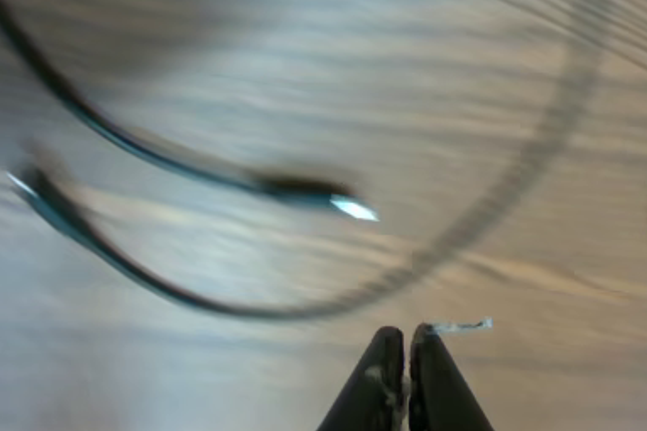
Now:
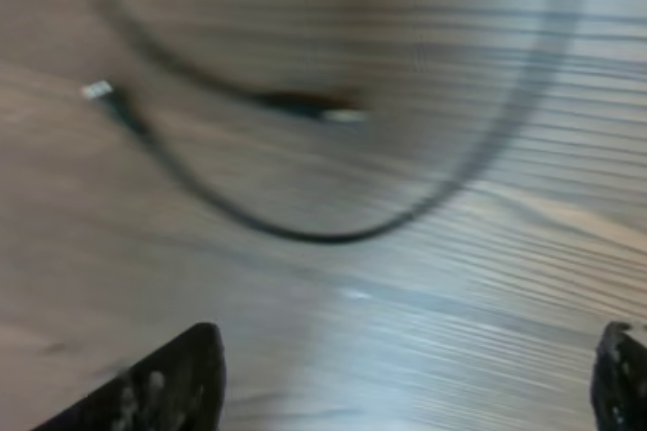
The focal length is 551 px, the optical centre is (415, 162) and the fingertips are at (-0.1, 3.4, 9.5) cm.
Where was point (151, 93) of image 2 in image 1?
[77, 174]
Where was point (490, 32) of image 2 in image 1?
[496, 124]
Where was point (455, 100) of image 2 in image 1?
[446, 184]
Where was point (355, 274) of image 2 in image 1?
[330, 342]
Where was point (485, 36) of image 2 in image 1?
[491, 127]
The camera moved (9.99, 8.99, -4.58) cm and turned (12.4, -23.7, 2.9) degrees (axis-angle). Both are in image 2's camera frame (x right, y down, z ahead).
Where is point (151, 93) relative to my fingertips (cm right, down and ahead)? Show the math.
Match in image 1: (77, 174)
Lens distortion: small
With the camera's turn undone = (77, 174) rotated by (-12.4, 23.7, -2.9) degrees = (338, 297)
Disparity in y = 297 - 93 = 204 px
Pixels from centre = 297 - 162 = 135 px
Depth = (focal length × move down - pixels from centre × move ahead) / disparity = (551 × 8.99 - 135 × (-4.58)) / 204 = (4953.49 - (-618.3)) / 204 = 5571.79 / 204 = 27.3 cm
Right of the camera = (x - centre x) × depth / focal length = (151 - 415) × 27.3 / 551 = -13.1 cm
Down from the camera = (y - centre y) × depth / focal length = (93 - 162) × 27.3 / 551 = -3.4 cm
Offset = (right, down, depth) - fingertips = (-13.1, -3.4, 27.3) - (-0.1, 3.4, 9.5) = (-13.0, -6.8, 17.8) cm
Between the fingers? no
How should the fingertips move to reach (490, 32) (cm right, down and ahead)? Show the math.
Match in image 1: (496, 124)
Lens distortion: small
With the camera's turn undone = (496, 124) rotated by (-12.4, 23.7, -2.9) degrees = (764, 238)
Disparity in x = 764 - 490 = 274 px
Pixels from centre = 764 - 415 = 349 px
Depth = (focal length × move right - pixels from centre × move ahead) / disparity = (551 × 9.99 - 349 × (-4.58)) / 274 = (5504.49 - (-1598.42)) / 274 = 7102.91 / 274 = 25.9 cm
Right of the camera = (x - centre x) × depth / focal length = (490 - 415) × 25.9 / 551 = 3.5 cm
Down from the camera = (y - centre y) × depth / focal length = (32 - 162) × 25.9 / 551 = -6.1 cm
Offset = (right, down, depth) - fingertips = (3.5, -6.1, 25.9) - (-0.1, 3.4, 9.5) = (3.6, -9.5, 16.4) cm
Between the fingers? no
